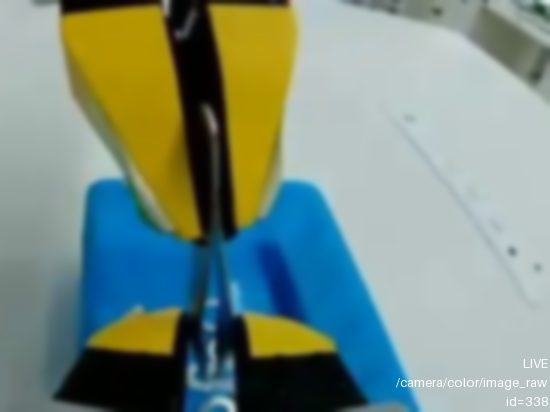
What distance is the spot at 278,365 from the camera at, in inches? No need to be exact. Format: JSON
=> {"value_in": 3}
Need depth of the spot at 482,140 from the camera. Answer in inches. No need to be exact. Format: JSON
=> {"value_in": 18}
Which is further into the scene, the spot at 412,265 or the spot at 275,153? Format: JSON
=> {"value": "spot at 412,265"}
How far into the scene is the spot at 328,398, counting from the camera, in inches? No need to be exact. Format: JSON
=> {"value_in": 3}
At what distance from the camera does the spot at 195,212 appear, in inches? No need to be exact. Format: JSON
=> {"value_in": 3}
